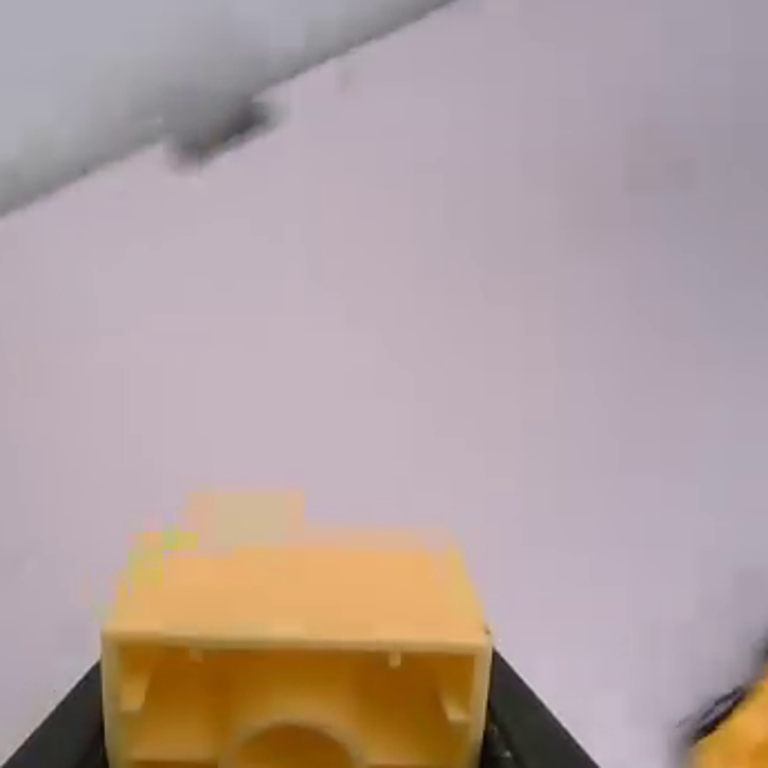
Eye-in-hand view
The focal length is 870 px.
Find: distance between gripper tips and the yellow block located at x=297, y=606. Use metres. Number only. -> 0.027
